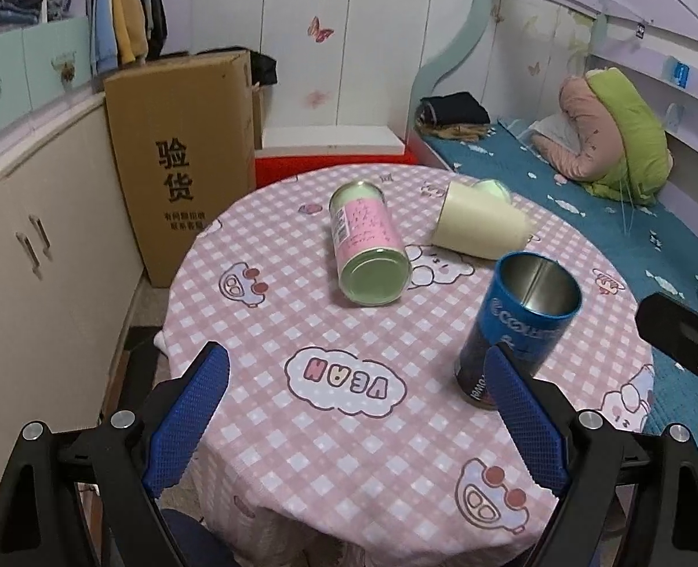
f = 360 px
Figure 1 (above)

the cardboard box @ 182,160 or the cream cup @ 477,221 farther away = the cardboard box
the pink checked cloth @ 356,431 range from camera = 244 millimeters
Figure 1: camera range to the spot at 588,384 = 270 millimeters
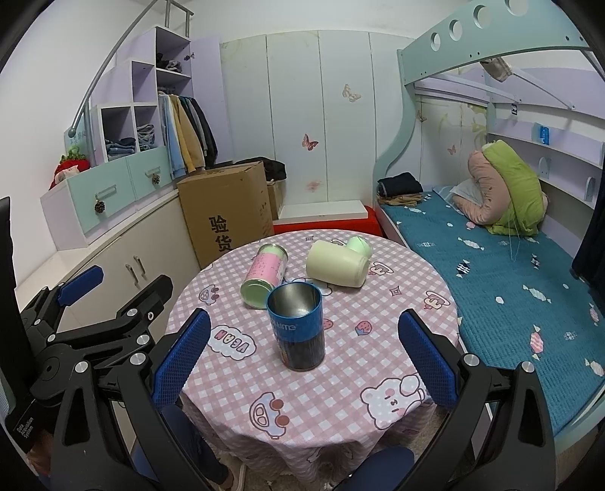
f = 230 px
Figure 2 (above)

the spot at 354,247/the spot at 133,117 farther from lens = the spot at 133,117
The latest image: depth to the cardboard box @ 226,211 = 1174 millimeters
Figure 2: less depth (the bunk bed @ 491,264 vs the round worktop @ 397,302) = the round worktop
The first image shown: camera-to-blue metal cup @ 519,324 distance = 198 millimeters
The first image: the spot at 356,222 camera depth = 333 millimeters
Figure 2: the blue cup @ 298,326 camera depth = 245 millimeters
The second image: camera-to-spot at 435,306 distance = 357 millimeters
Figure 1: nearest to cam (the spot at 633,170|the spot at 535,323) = the spot at 535,323
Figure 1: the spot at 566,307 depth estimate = 206 millimeters
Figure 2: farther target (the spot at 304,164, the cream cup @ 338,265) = the spot at 304,164
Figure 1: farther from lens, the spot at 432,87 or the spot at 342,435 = the spot at 432,87
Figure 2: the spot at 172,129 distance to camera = 1102 millimeters
